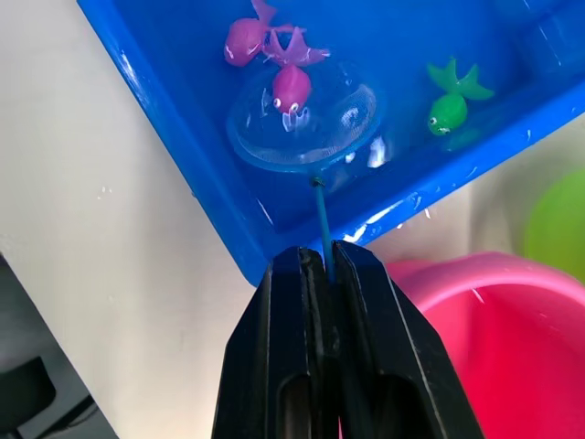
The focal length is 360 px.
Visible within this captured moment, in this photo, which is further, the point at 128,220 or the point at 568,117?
the point at 128,220

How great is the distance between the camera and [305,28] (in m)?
0.185

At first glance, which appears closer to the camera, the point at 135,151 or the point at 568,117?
the point at 568,117

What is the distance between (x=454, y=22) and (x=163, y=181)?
0.186 m

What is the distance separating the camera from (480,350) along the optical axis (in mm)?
205

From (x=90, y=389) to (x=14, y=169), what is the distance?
0.129 metres

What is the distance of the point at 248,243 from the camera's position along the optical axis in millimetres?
127

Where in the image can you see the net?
[303, 123]

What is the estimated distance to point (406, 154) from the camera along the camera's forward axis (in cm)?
19.5

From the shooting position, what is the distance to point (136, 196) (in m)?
0.198

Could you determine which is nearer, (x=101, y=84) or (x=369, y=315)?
(x=369, y=315)

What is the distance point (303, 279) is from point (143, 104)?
8.9cm

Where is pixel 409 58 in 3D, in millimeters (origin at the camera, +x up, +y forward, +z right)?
(87, 196, 64)

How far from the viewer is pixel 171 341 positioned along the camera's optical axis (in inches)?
7.90

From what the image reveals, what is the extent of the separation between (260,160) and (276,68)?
4.9 centimetres

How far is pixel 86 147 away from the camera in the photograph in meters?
0.197

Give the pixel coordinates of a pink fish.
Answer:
(291, 89)

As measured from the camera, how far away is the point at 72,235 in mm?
197

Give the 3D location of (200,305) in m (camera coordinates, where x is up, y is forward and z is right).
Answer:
(-0.049, 0.201, -0.051)
